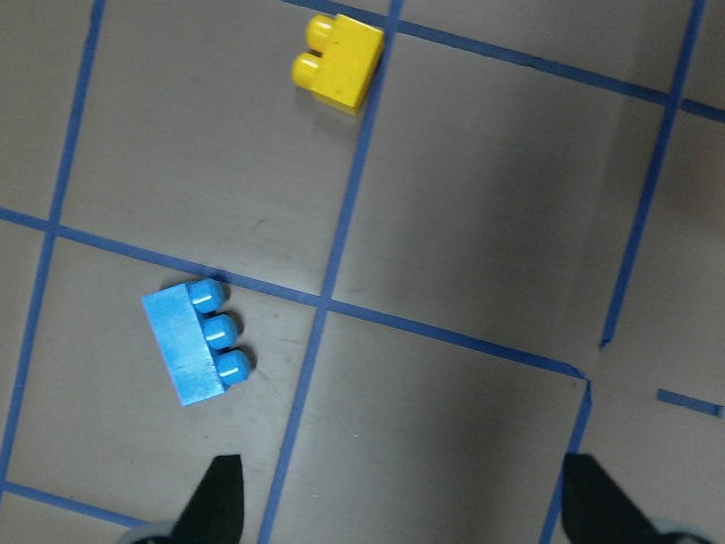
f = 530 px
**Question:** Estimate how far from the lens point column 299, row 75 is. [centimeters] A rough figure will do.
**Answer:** approx. 41 cm

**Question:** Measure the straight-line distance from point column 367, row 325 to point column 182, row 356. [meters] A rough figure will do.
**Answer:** approx. 0.15 m

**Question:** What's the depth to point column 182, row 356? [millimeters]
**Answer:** approx. 423 mm

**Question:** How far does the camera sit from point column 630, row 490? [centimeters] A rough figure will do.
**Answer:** approx. 46 cm

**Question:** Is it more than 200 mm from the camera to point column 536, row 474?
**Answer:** yep

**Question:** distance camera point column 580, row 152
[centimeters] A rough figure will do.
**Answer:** approx. 44 cm

